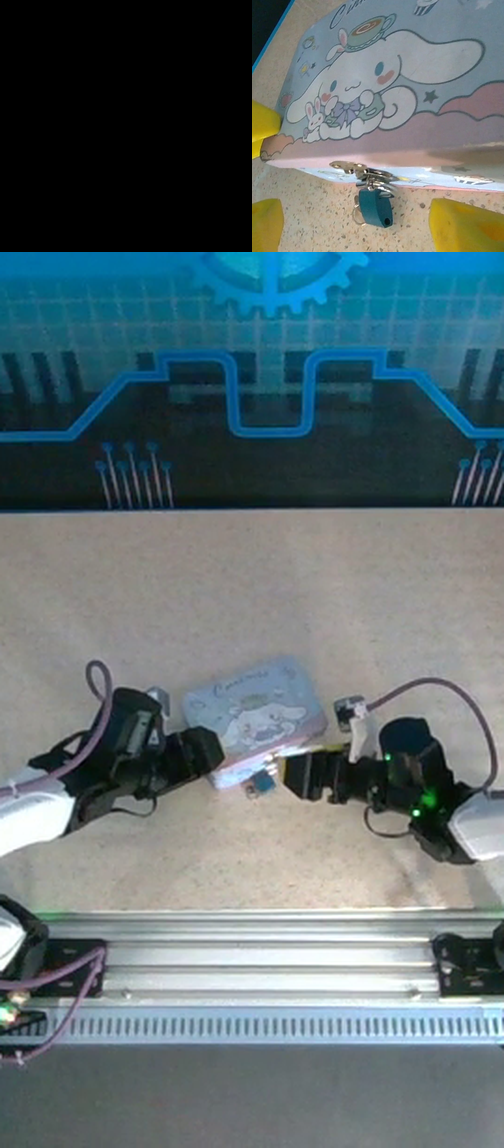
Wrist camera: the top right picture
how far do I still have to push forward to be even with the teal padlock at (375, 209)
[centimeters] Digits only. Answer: 3.7
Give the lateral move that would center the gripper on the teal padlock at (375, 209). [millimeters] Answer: right by 13
